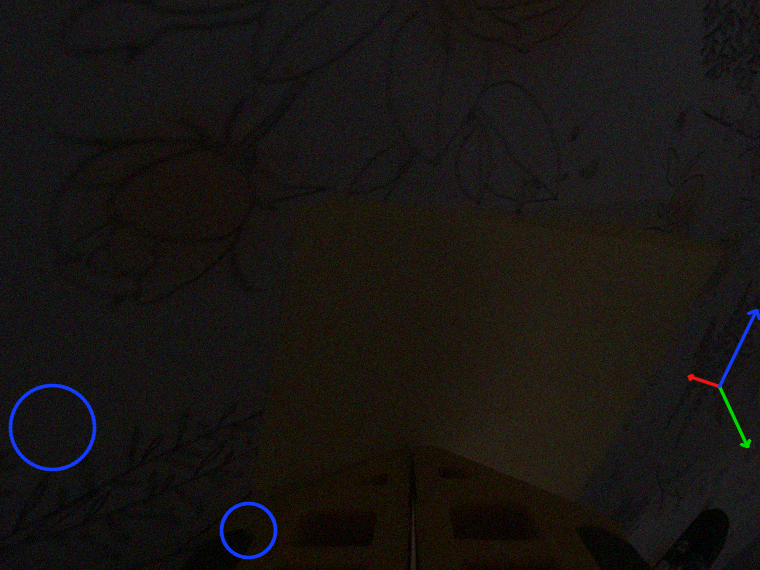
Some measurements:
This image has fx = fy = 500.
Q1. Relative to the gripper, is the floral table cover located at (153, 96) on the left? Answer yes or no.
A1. yes

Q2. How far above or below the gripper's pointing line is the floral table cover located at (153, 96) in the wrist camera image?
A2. up 6.8 cm

